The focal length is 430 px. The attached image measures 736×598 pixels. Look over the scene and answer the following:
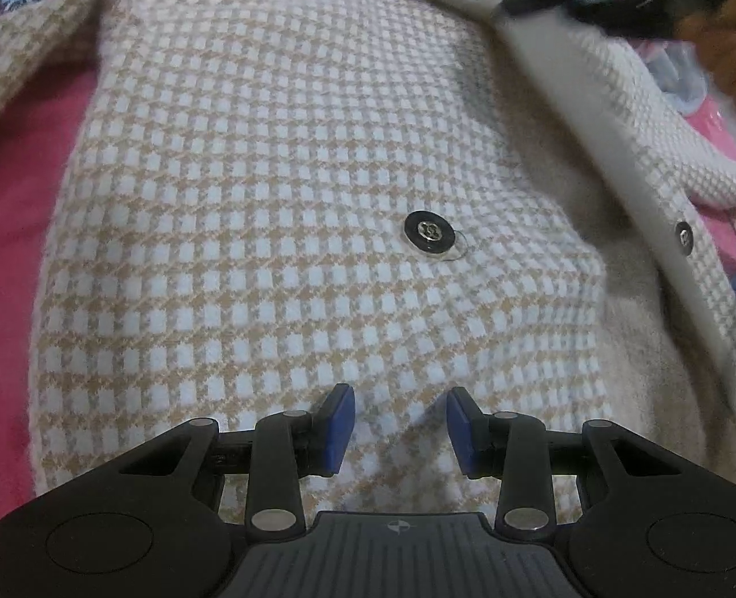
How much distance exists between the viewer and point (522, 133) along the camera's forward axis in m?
0.25

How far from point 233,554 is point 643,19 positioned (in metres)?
0.25

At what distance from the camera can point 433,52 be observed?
253 mm

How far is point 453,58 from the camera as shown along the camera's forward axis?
25.6 cm

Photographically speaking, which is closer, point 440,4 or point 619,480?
point 619,480

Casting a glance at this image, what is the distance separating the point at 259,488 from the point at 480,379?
116 mm

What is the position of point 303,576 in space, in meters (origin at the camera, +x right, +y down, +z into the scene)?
(-0.010, 0.039, 0.050)

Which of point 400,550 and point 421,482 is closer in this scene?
point 400,550

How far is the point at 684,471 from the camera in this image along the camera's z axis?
6.2 cm

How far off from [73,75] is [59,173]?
2.98 inches

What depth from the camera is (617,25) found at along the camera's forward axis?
0.15 m

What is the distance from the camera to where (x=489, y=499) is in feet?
0.49

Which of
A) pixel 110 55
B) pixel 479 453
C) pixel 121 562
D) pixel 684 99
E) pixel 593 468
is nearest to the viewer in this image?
pixel 121 562

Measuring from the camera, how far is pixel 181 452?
0.287 ft

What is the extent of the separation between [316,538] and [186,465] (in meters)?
0.03

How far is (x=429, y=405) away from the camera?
15.7cm

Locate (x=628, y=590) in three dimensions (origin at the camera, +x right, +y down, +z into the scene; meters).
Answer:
(0.035, 0.040, 0.039)

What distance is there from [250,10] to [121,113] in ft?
0.35

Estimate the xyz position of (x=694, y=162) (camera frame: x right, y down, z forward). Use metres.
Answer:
(0.325, -0.141, 0.319)

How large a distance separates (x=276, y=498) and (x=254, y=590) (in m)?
0.02

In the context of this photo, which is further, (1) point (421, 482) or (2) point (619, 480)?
(1) point (421, 482)

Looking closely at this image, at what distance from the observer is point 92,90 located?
18.8 centimetres

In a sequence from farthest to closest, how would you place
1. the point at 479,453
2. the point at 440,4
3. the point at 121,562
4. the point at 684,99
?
the point at 684,99 → the point at 440,4 → the point at 479,453 → the point at 121,562
